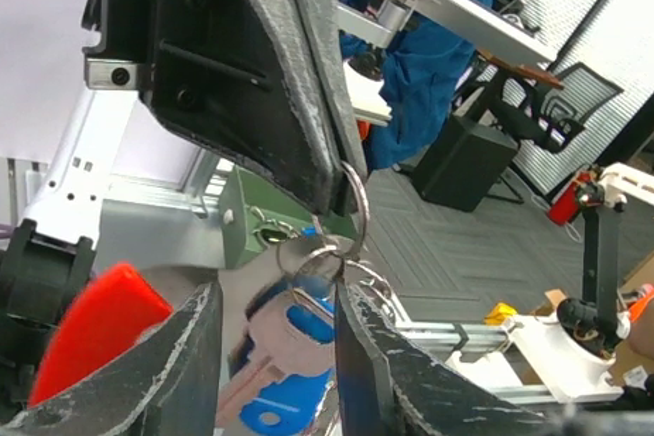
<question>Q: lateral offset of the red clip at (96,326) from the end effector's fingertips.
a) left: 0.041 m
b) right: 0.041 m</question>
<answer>a) left: 0.041 m</answer>
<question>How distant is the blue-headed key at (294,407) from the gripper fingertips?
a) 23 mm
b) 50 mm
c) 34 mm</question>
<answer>c) 34 mm</answer>
